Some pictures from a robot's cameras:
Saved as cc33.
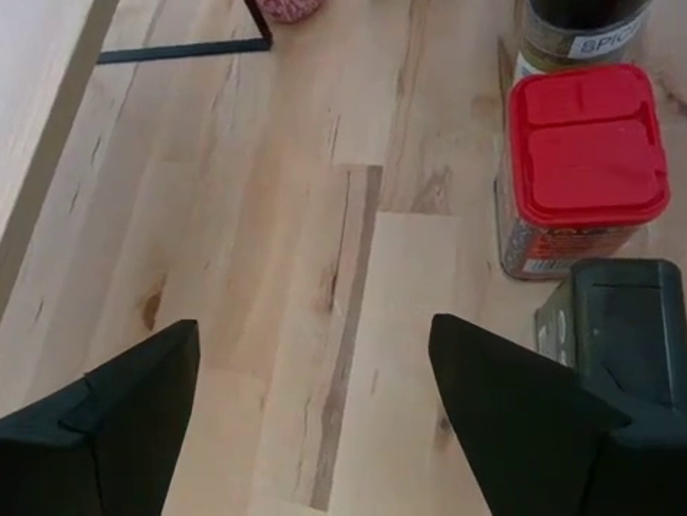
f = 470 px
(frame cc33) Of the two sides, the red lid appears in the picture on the right.
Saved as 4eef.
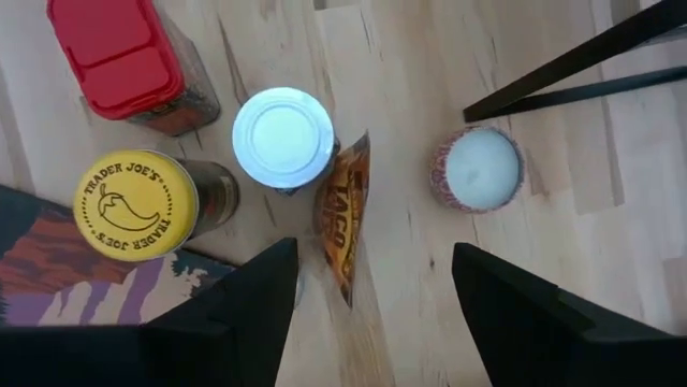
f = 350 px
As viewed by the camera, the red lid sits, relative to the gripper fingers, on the left.
